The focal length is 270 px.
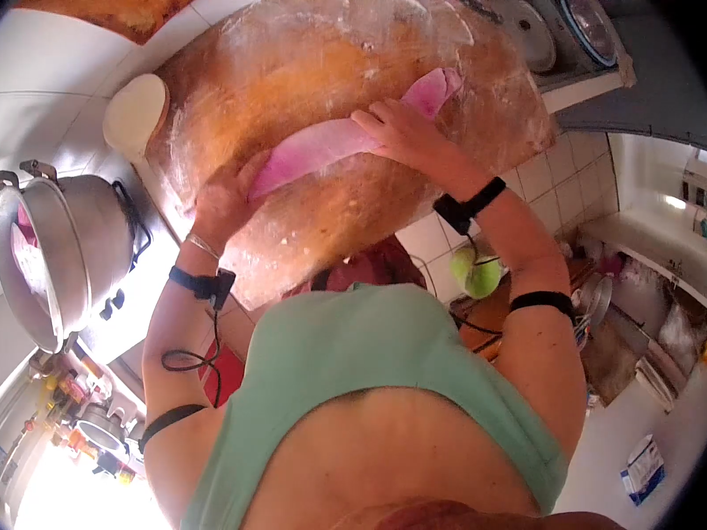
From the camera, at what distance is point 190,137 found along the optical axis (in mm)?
420

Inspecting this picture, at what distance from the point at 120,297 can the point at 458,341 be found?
0.832 meters

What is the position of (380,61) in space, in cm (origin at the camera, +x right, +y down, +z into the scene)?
(5.9, -38.6, 40.6)

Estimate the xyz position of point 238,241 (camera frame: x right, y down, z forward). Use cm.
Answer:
(-22.9, -4.7, 50.6)

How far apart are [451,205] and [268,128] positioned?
35.0 cm

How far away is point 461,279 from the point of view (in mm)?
1526

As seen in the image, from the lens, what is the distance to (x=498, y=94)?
0.443 meters

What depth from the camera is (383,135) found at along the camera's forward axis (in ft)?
1.251

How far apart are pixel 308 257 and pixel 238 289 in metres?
0.169

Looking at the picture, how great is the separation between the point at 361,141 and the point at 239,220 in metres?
0.233

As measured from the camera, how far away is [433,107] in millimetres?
401

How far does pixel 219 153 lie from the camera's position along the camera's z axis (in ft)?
1.445

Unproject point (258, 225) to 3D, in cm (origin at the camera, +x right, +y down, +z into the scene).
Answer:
(-18.4, -7.7, 49.9)

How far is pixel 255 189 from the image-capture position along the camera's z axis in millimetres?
404

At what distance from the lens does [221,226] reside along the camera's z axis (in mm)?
376

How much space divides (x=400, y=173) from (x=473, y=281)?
1.294 metres

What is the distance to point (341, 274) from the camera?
0.519 metres

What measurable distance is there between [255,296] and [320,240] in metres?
0.188
